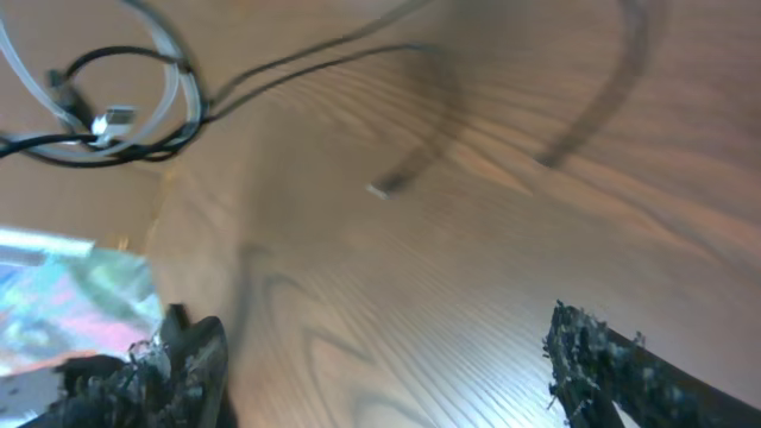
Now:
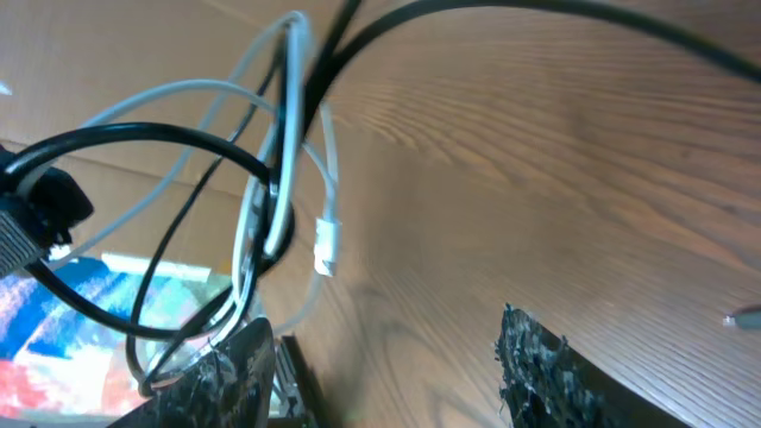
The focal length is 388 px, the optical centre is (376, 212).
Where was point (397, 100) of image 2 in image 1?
[292, 69]
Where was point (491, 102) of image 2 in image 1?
[369, 70]
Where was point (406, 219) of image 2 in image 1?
[292, 178]
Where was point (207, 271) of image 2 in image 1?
[88, 245]
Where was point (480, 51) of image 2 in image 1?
[364, 25]
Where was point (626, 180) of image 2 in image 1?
[459, 130]
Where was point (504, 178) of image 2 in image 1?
[374, 135]
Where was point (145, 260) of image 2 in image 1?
[9, 231]
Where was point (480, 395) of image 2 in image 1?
[345, 325]
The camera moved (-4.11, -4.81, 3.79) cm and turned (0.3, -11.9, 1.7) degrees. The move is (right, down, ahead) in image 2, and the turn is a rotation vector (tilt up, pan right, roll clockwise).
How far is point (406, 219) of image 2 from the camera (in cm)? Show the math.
In image 1: (292, 178)
Lens distortion: small
Corrected for the turn = (292, 178) rotated by (-0.3, 11.9, -1.7) degrees = (373, 182)
Disparity in y = 182 - 219 = -37 px
Pixels from centre = 182 - 212 = -30 px
Depth = (focal length · move down - pixels from centre · move ahead) / disparity = (388 · (-4.81) - (-30) · 3.79) / (-37) = (-1866.28 - (-113.7)) / (-37) = -1752.58 / (-37) = 47.4 cm
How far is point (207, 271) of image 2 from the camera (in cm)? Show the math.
In image 1: (88, 245)
Lens distortion: small
Corrected for the turn = (88, 245) rotated by (-0.3, 11.9, -1.7) degrees = (199, 250)
Disparity in y = 250 - 271 = -21 px
Pixels from centre = 250 - 212 = 38 px
Depth = (focal length · move down - pixels from centre · move ahead) / disparity = (388 · (-4.81) - 38 · 3.79) / (-21) = (-1866.28 - 144.02) / (-21) = -2010.3 / (-21) = 95.7 cm
